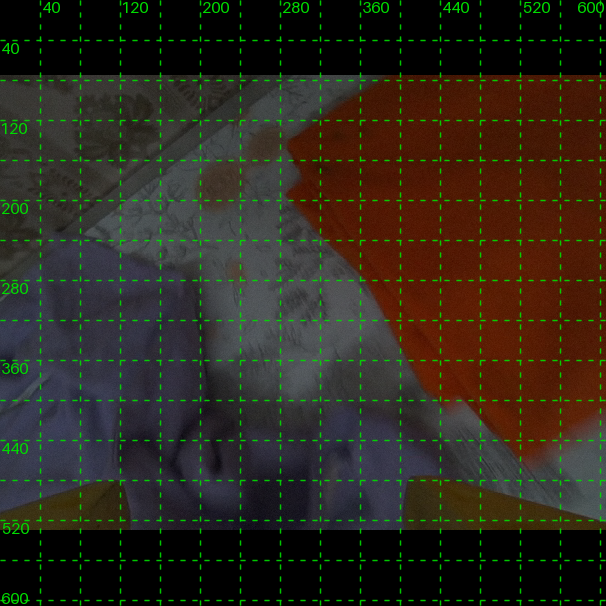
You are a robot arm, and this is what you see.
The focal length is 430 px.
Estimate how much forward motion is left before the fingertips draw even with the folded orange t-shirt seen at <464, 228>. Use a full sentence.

Only counting the approach direction, the folded orange t-shirt seen at <464, 228> is forward of the fingertip plane by 14.0cm.

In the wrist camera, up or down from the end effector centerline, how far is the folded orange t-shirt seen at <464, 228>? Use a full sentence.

The TCP, moving up or down in the tool frame to center on the folded orange t-shirt seen at <464, 228>, needs to go 3.2cm up.

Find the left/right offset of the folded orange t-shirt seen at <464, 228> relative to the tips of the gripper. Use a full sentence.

The TCP must translate sideways to align with the folded orange t-shirt seen at <464, 228>, by 10.0cm to the right.

